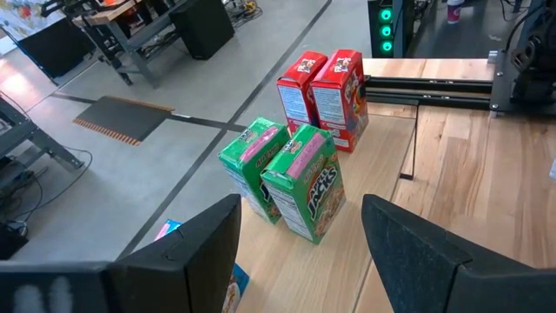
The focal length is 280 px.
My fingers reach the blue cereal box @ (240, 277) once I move 55 millimetres left, 175 millimetres down and 151 millimetres forward.
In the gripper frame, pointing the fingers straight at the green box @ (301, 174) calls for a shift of 10 millimetres right and 46 millimetres down.
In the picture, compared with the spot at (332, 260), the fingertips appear higher.
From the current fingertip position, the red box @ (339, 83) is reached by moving 59 millimetres right, 26 millimetres up and 243 millimetres forward.
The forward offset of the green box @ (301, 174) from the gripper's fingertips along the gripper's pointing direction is 141 millimetres.
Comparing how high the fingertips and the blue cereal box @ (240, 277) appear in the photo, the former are higher.
